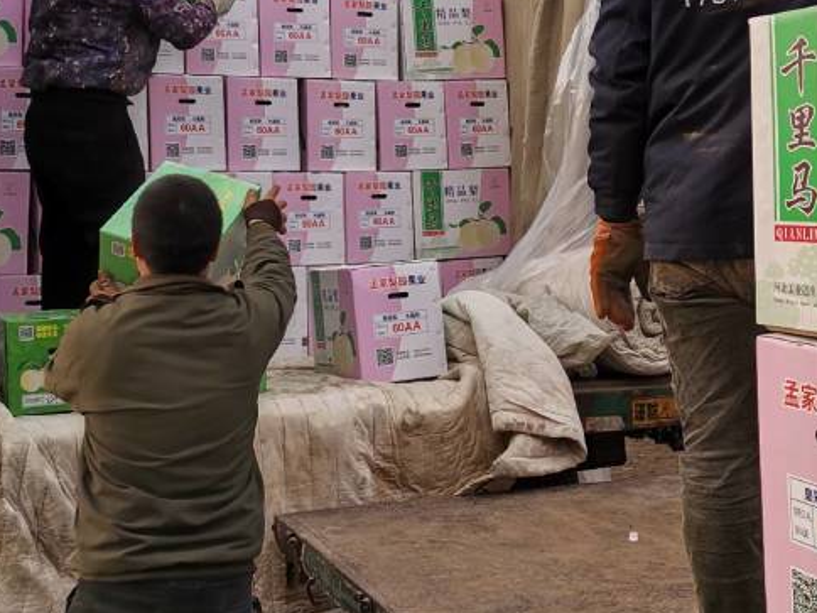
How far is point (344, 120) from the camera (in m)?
5.910
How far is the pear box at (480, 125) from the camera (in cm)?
627.3
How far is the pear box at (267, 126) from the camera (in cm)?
568.8
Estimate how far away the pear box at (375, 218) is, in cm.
590.6
